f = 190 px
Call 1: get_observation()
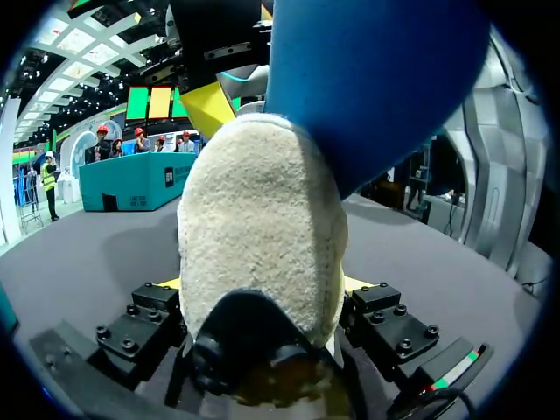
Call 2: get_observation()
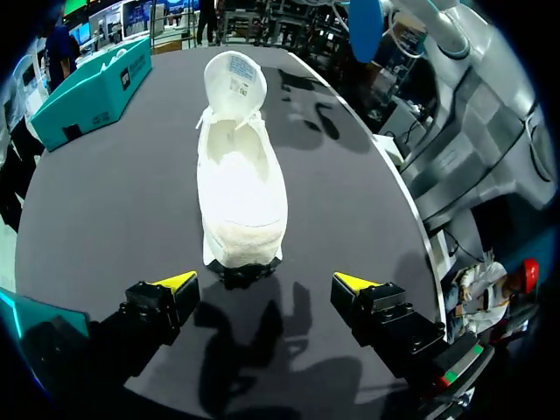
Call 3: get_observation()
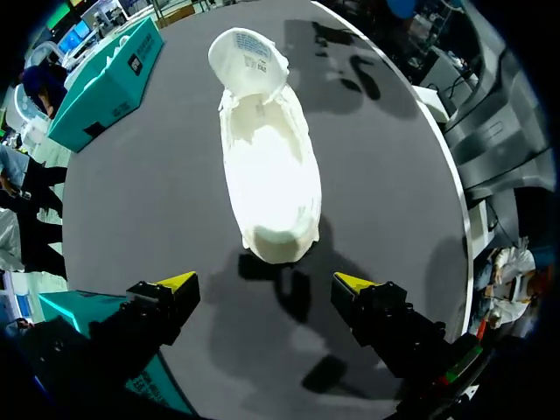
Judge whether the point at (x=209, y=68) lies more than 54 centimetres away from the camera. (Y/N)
N
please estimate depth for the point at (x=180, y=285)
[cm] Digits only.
8.4
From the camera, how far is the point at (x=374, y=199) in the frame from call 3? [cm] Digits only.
23.5
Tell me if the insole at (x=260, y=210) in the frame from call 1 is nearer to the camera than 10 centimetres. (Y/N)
Y
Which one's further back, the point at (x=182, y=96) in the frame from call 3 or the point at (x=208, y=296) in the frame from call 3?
point at (x=182, y=96) in the frame from call 3
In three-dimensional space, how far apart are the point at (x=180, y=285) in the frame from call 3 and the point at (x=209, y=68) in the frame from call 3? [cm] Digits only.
42.1
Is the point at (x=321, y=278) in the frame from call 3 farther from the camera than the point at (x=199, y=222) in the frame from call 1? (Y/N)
Y
